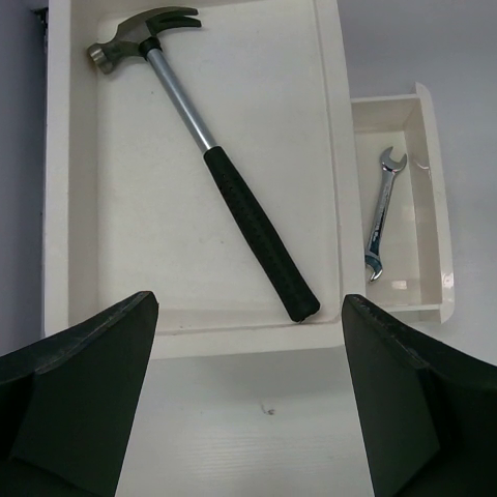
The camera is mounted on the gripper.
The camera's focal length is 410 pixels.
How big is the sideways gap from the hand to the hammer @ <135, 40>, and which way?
The off-center distance of the hammer @ <135, 40> from the gripper centerline is 85 mm left.

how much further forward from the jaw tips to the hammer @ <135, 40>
The remaining forward travel before the fingers are even with the hammer @ <135, 40> is 212 mm.

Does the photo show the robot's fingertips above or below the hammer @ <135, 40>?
The robot's fingertips appear below the hammer @ <135, 40> in the photo.

